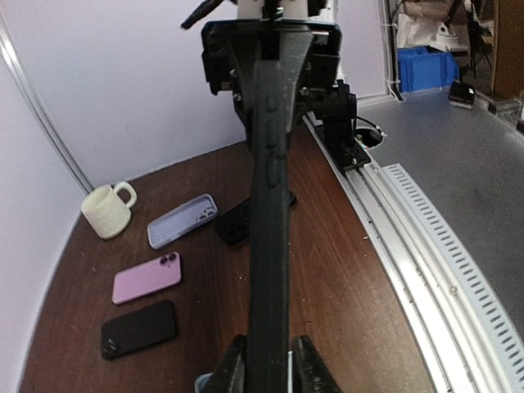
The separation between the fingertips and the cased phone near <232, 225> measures 39.1cm.
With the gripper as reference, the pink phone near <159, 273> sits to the left.
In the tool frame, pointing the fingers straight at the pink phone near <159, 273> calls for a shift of 19.5cm to the left and 20.3cm down.
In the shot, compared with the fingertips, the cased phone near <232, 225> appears higher.
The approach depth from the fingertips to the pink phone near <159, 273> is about 28.8cm.
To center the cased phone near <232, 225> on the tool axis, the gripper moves 7.0cm to the left and 14.3cm down.
